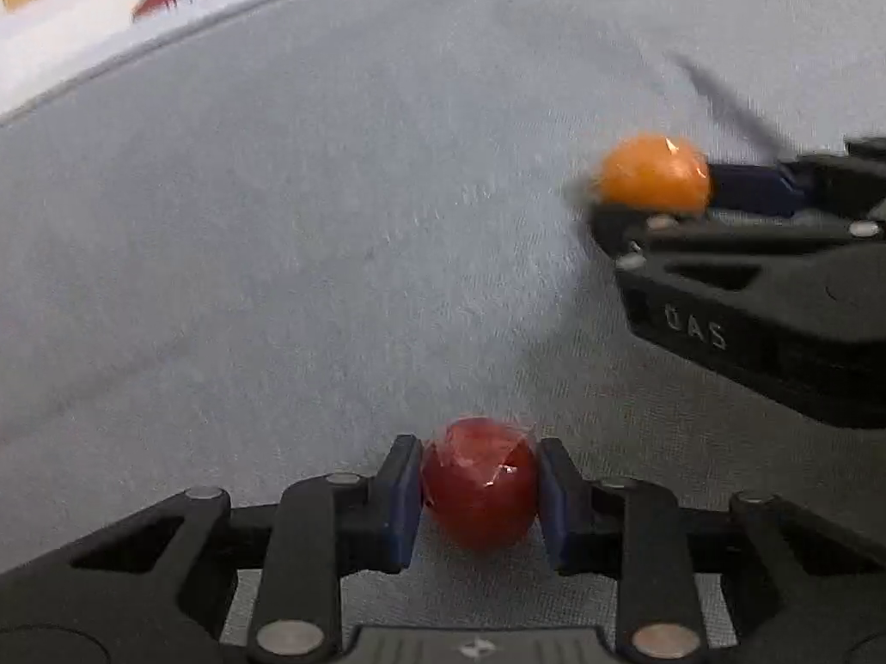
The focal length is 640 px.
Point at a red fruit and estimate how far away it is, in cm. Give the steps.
Location: (481, 481)
Edges: (480, 417), (480, 551)
Span in the image = 551 − 417 = 134 px
Actual span ≈ 3.0 cm
Distance = focal length × actual span / span in the image = 640 × 3.0 / 134 = 14.3 cm
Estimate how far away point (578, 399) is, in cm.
18.8
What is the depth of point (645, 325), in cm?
15.0
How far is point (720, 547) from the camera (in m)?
0.09
